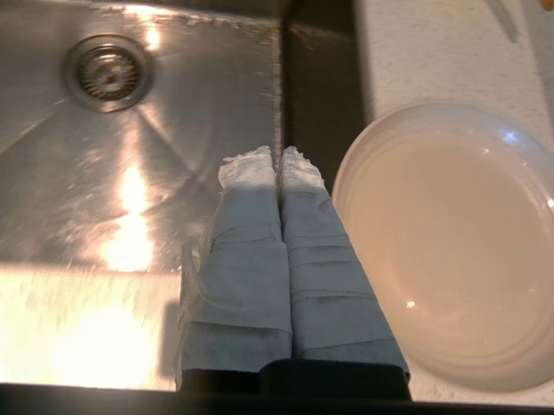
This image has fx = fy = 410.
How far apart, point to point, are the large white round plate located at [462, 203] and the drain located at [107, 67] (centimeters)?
About 45.3 cm.
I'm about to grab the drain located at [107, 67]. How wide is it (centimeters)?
It's about 10.9 cm across.
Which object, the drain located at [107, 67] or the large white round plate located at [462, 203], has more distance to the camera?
The drain is farther.
